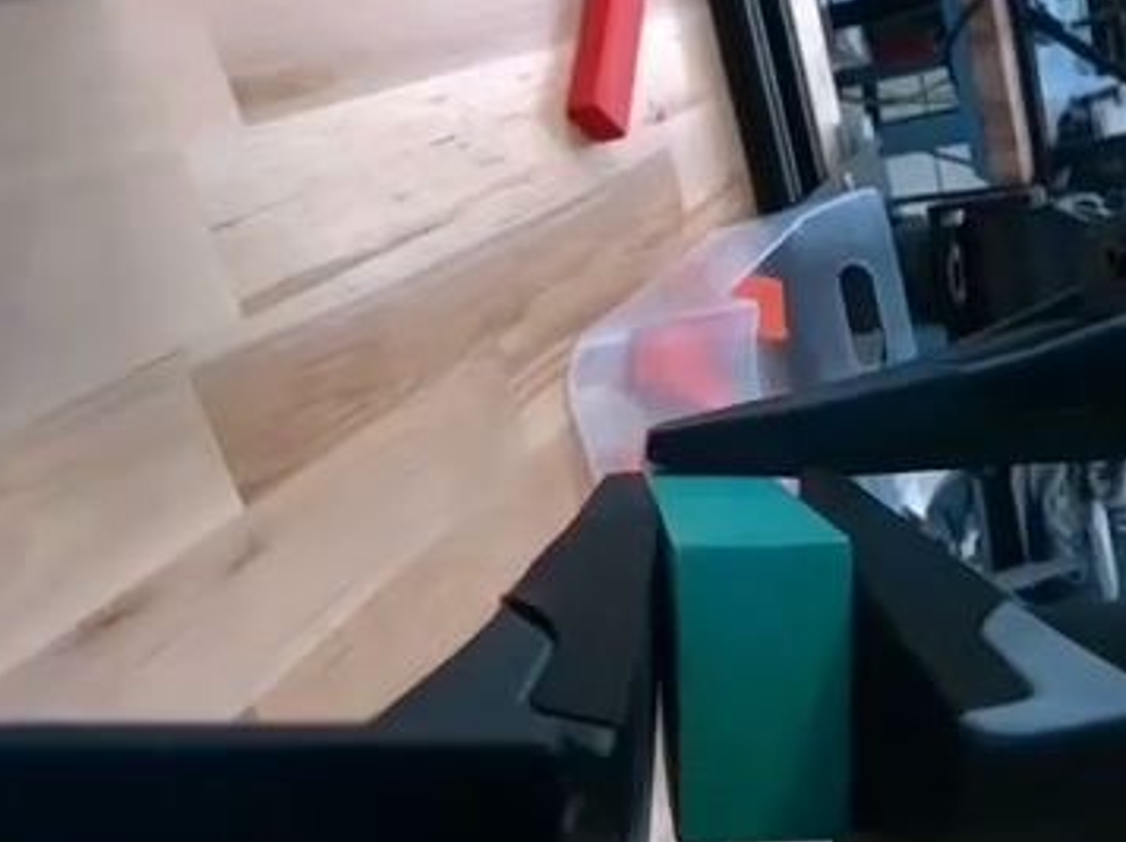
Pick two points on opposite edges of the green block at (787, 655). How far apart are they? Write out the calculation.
Actual size ≈ 1.4 cm
Edges: (677, 662), (850, 652)
Apparent size = sqrt((850 - 677)^2 + (662 - 652)^2) = 173 px
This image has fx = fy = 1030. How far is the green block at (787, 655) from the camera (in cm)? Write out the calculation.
Distance from the camera = focal length * actual size / apparent size = 1030 * 1.4 / 173 = 8.3 cm
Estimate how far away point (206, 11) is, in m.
0.263
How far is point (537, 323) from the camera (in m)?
0.378
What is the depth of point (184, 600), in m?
0.242
